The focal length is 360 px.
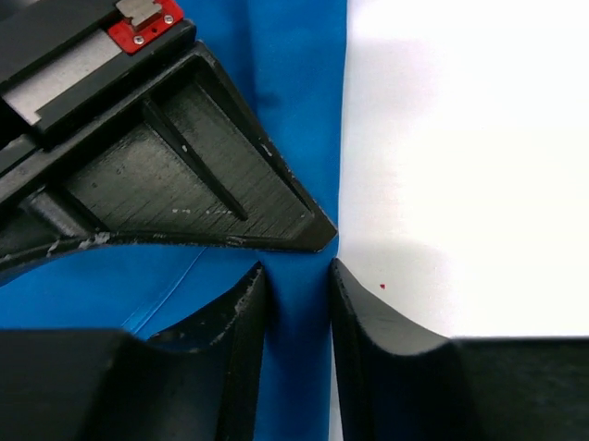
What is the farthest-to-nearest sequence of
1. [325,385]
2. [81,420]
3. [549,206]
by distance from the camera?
[325,385] > [549,206] > [81,420]

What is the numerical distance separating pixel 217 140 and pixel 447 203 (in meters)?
0.09

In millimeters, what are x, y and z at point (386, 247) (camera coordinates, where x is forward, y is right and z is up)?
(146, 37, -11)

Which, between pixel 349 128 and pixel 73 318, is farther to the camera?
pixel 73 318

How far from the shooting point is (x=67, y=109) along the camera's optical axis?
88 millimetres

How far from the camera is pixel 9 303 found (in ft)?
0.61

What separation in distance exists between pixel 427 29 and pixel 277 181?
0.09 m

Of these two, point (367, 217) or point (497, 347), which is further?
point (367, 217)

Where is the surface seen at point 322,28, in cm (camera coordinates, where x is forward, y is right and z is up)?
(15.3, 1.2, 8.2)

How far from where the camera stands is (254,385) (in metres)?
0.10

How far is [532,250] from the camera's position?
0.13 metres

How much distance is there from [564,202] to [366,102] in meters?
0.08

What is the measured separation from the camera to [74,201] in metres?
0.10

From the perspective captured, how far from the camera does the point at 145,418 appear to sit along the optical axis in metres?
0.04

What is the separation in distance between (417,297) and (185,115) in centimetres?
10.6

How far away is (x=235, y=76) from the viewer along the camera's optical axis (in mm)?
165

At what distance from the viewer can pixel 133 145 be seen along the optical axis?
105 mm

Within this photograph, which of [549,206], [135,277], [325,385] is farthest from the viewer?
[135,277]

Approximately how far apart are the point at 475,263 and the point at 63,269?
0.635 feet

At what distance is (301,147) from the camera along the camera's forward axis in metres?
0.15

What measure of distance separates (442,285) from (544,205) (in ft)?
0.15

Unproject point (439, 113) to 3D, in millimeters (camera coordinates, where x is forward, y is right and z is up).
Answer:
(142, 57, 42)

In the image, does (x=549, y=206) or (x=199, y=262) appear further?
(x=199, y=262)
